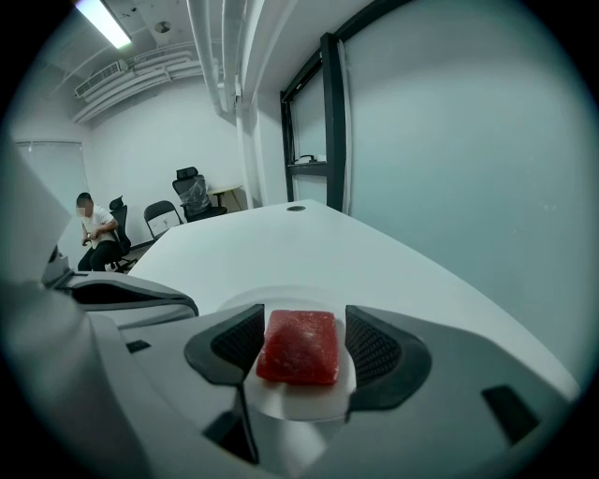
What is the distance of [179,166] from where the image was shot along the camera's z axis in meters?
1.789

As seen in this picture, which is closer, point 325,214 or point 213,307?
point 213,307

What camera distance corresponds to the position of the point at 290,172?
1.591 meters

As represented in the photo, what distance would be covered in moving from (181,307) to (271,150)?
1731mm

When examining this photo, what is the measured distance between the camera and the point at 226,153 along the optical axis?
2048 millimetres

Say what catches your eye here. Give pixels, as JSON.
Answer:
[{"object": "white plate", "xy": [246, 298]}]

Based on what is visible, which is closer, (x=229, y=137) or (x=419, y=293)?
(x=419, y=293)

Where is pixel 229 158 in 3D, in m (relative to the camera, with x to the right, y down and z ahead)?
(-1.263, -1.374, 2.100)

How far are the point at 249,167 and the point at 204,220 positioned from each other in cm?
183.6

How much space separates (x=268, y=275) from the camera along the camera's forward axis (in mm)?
214

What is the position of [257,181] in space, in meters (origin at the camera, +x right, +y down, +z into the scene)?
(-0.730, -0.910, 2.146)

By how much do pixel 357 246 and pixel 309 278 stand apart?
12.3cm

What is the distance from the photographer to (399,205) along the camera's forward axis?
0.563 meters

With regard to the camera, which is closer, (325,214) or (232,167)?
(325,214)

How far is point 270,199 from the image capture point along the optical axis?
168.6 centimetres

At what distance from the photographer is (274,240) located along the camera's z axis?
309 mm

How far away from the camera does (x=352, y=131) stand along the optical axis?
675 mm

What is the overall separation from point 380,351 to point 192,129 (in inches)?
120.59
